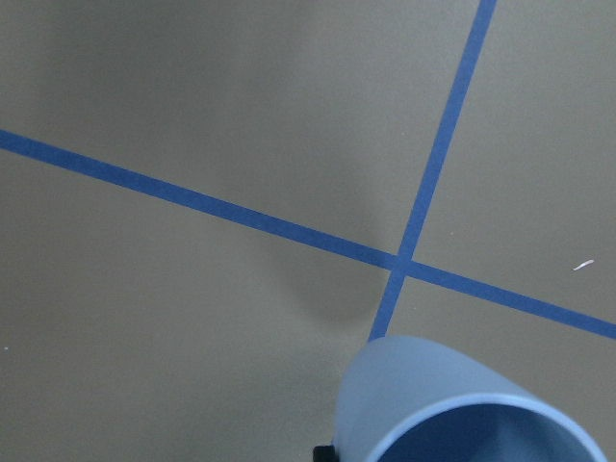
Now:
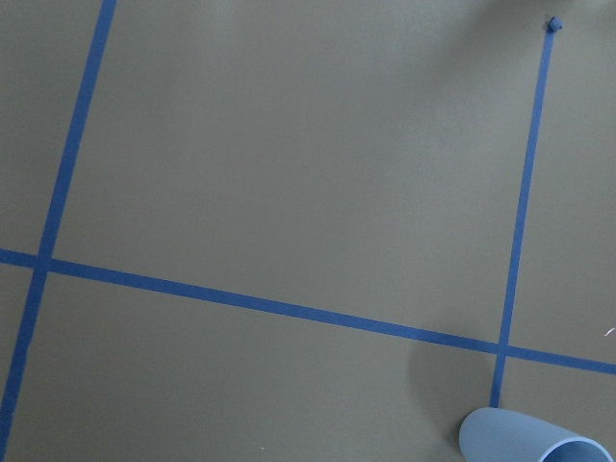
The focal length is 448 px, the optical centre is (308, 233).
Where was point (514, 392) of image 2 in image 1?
[411, 328]
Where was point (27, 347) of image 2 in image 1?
out of view
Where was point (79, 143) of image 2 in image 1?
out of view
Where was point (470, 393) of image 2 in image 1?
[340, 319]
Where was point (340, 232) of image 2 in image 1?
[152, 47]
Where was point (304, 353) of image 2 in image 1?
[81, 225]
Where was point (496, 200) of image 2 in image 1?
[427, 32]
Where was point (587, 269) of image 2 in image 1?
[565, 165]
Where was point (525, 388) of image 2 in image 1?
[428, 325]
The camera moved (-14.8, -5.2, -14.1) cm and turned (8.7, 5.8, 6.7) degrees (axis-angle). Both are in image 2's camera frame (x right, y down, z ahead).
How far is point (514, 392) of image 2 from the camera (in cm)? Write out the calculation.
In image 1: (411, 328)
Lens distortion: small
Without the rotation = (411, 328) rotated by (-8.7, -5.8, -6.7) degrees = (382, 389)
Shift in x = 382 - 514 = -132 px
Pixels from centre = 382 - 308 = 74 px
Depth = (focal length * move right - pixels from centre * move ahead) / shift = (448 * (-14.8) - 74 * (-14.1)) / (-132) = (-6630.4 - (-1043.4)) / (-132) = -5587 / (-132) = 42.3 cm
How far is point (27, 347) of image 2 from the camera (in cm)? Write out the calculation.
In image 1: out of view, so can't triangulate
Estimated depth ≈ 33.1 cm
